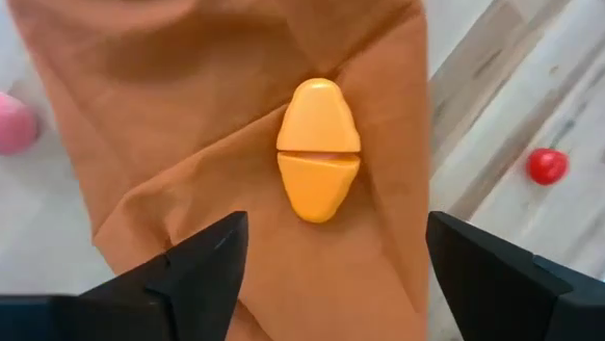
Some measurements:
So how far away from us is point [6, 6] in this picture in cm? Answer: ~17.4 cm
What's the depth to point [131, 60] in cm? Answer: ~17.5 cm
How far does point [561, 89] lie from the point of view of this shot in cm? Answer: ~22.8 cm
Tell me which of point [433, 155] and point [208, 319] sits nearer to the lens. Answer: point [208, 319]
